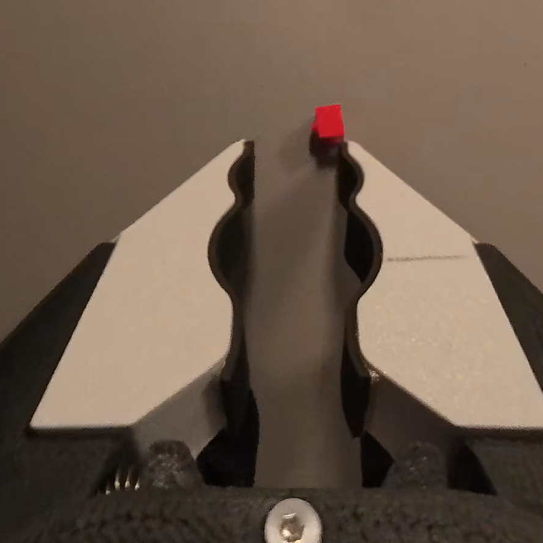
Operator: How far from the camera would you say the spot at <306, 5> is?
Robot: Approximately 5.9 inches
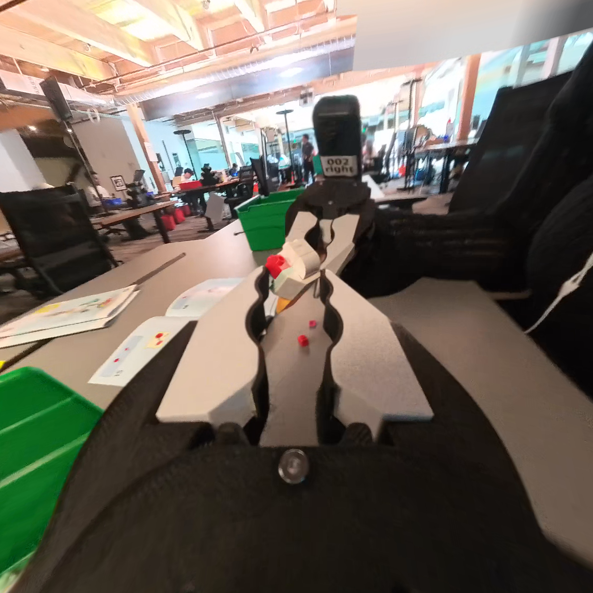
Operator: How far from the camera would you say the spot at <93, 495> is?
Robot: Approximately 1.9 inches
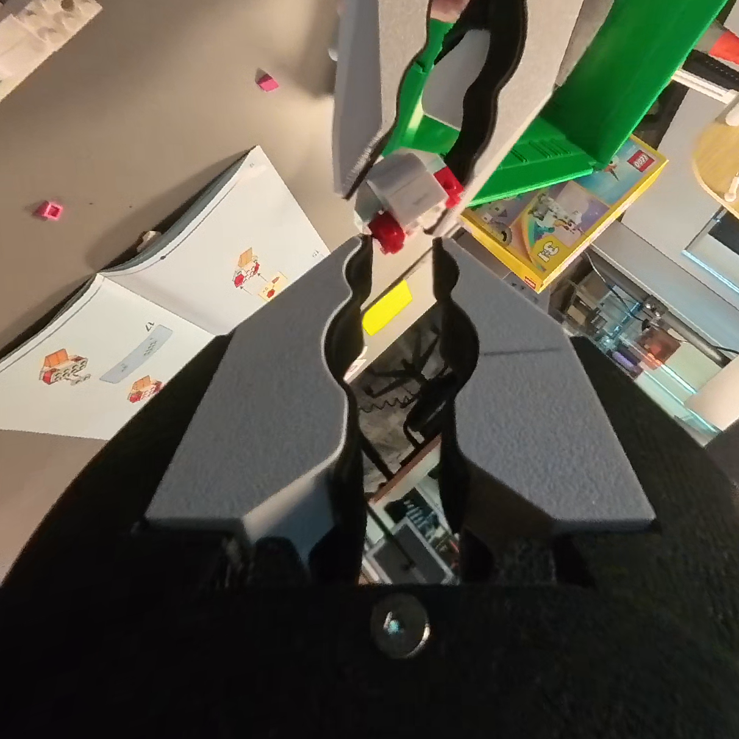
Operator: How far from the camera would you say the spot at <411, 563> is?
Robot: Approximately 86.6 inches
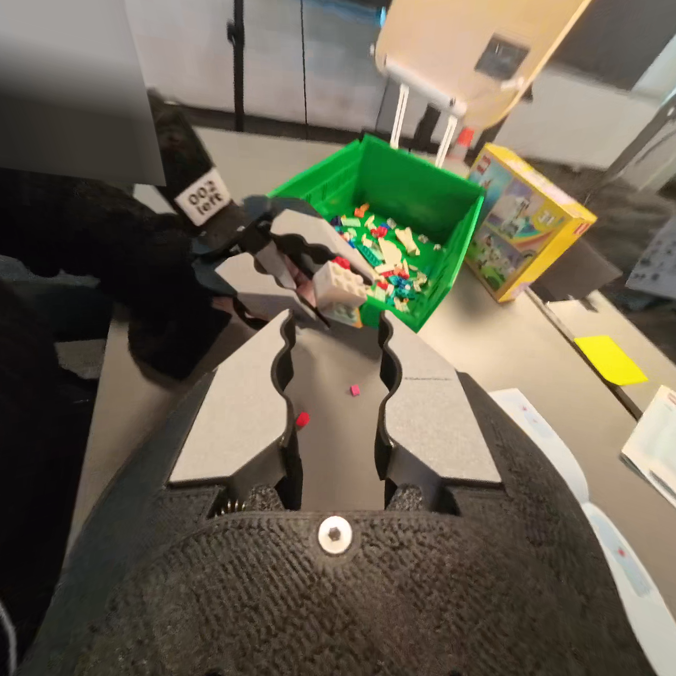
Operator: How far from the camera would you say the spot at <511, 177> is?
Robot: Approximately 15.6 inches
